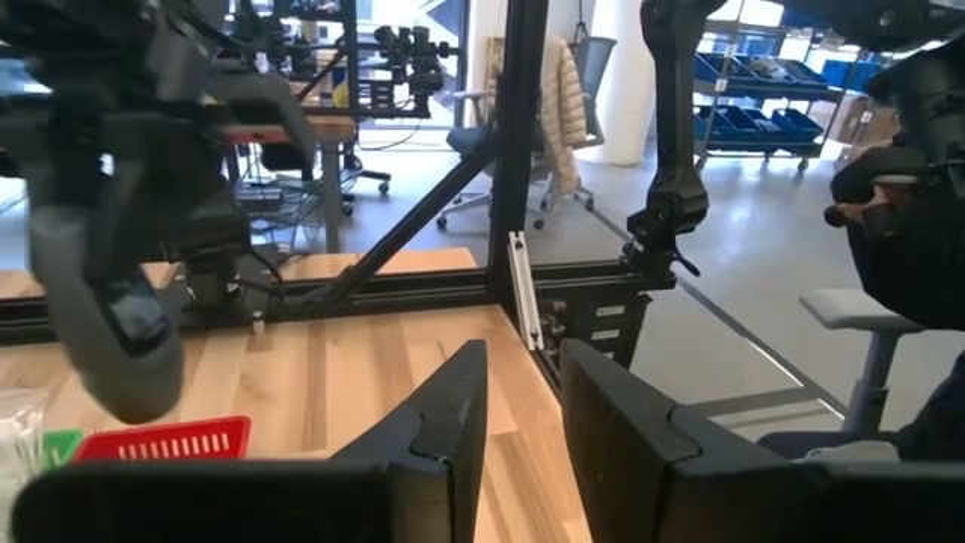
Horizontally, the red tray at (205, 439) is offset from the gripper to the left.
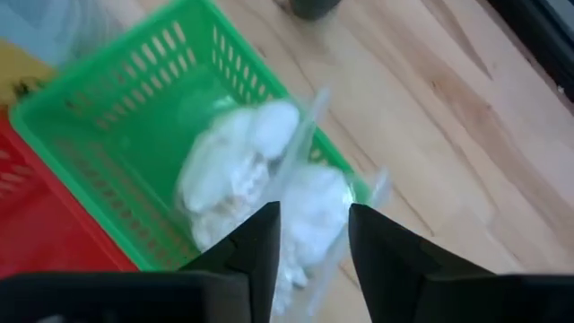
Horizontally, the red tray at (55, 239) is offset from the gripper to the left.
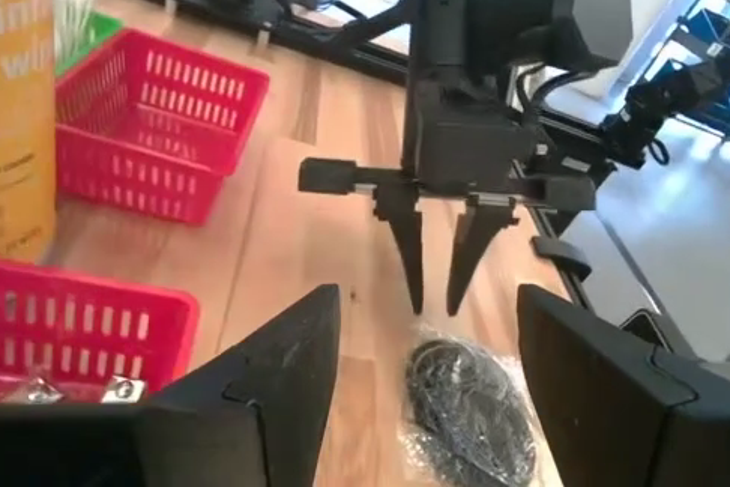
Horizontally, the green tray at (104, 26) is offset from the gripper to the left.
